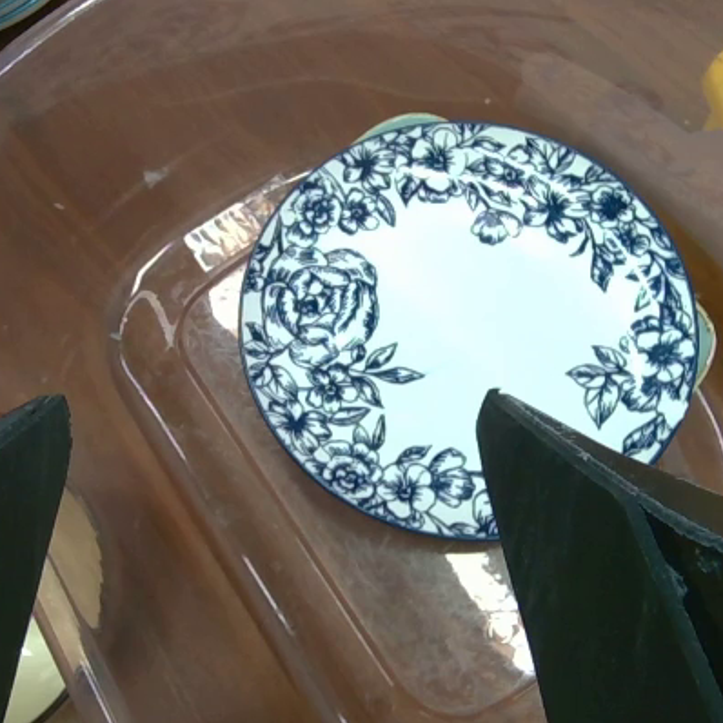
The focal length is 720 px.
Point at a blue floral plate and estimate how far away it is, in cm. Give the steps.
Location: (458, 258)
Edges: (266, 418), (661, 225)
Size in pixels = sqrt((661 - 266)^2 + (418 - 225)^2) = 440 px
Physical size: about 21.4 cm
Depth = focal length * physical size / size in pixels = 720 * 21.4 / 440 = 35.0 cm
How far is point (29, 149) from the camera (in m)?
0.330
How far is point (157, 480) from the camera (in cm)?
39.4
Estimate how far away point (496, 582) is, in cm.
34.9
